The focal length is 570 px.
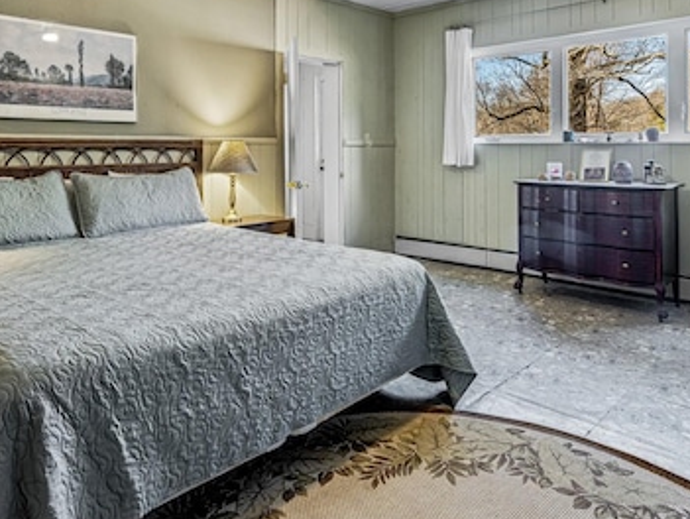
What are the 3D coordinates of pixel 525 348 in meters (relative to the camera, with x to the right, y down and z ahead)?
(1.05, 0.50, 3.55)

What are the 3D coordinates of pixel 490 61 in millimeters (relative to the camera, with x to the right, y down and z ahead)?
(1377, -1903, 5395)

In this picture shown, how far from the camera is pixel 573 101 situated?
195 inches

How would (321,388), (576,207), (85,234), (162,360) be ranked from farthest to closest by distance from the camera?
(576,207)
(85,234)
(321,388)
(162,360)

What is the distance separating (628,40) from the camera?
4.60 metres

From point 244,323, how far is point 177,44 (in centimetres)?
307

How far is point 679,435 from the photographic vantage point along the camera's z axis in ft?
8.46

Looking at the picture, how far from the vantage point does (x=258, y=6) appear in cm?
468

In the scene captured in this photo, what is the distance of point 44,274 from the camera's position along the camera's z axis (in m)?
2.32

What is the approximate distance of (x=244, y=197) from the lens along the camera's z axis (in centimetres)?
478

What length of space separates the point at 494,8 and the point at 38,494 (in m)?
5.31

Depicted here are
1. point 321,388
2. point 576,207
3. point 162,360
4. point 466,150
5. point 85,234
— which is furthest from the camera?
point 466,150

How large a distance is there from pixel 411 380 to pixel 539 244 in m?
2.28

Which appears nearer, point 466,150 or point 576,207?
point 576,207

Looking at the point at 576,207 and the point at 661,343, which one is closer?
the point at 661,343

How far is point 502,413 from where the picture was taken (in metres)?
2.73

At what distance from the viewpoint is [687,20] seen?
14.1ft

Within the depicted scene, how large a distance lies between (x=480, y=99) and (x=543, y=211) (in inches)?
56.2

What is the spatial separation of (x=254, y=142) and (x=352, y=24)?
71.1 inches

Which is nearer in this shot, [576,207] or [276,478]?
[276,478]

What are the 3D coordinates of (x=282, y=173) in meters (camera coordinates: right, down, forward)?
(-0.57, -0.78, 5.02)

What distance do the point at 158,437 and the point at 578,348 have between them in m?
2.68

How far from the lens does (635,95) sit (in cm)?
464
